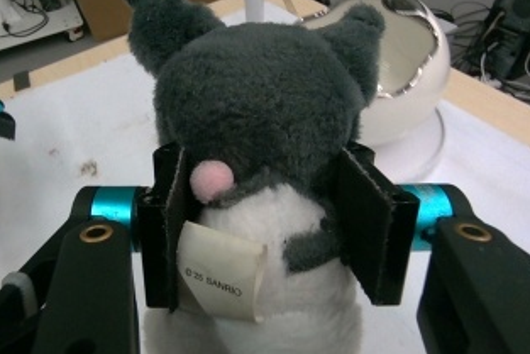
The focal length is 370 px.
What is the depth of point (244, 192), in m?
0.08
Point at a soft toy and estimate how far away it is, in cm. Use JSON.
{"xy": [265, 90], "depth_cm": 7.9}
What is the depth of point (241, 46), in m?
0.09
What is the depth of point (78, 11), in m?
1.94
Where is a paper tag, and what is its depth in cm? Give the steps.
Position in the image: (220, 259)
Edge pixels: (218, 315), (222, 232)
Apparent size = √((222 − 218)² + (315 − 232)²) = 83 px
Actual size ≈ 1.7 cm
Depth = focal length × actual size / apparent size = 370 × 1.7 / 83 = 7.6 cm
